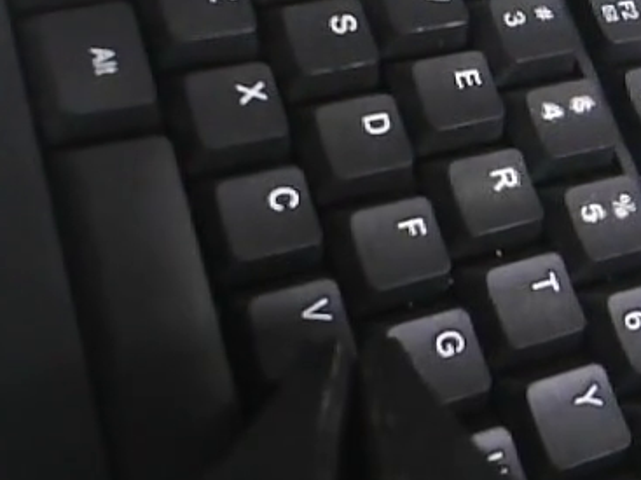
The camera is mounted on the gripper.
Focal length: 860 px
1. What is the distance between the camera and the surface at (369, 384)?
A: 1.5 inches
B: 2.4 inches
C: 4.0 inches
C
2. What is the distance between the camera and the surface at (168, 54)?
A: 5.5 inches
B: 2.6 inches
A
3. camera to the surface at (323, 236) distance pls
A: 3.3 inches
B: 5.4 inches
B
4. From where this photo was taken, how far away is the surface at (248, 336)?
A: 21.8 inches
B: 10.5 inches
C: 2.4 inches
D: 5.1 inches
D
